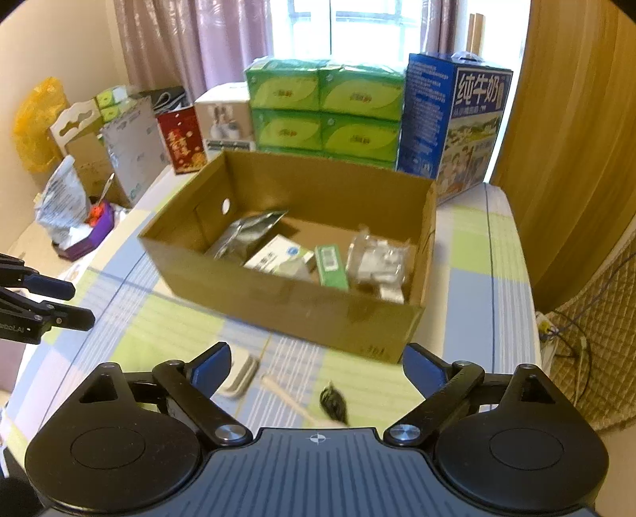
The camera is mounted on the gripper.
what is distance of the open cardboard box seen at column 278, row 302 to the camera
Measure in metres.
0.309 m
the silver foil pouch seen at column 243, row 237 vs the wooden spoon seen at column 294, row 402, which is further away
the silver foil pouch
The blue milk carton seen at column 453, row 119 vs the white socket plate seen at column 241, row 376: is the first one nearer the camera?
nope
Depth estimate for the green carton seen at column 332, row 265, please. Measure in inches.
14.5 in
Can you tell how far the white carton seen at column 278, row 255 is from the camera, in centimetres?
42.0 cm
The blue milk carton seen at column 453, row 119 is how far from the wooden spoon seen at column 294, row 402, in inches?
17.9 in
